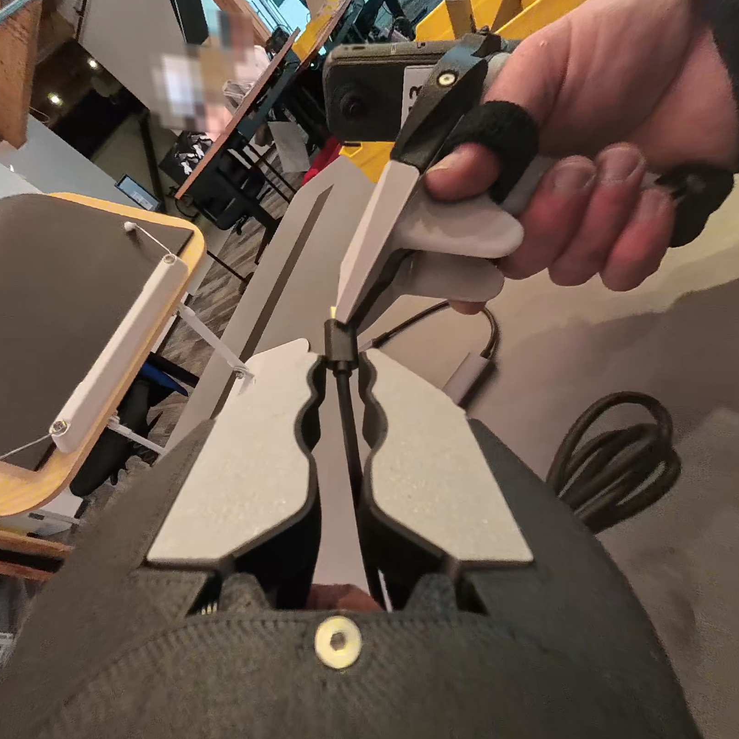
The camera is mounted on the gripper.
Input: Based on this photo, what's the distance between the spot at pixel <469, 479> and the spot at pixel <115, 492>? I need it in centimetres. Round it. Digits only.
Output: 364
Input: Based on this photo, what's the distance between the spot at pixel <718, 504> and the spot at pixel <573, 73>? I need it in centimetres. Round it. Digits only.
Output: 18
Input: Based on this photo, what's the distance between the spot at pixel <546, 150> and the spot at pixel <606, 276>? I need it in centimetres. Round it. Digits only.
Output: 6
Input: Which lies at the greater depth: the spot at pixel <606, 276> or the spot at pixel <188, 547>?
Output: spot at pixel <606, 276>
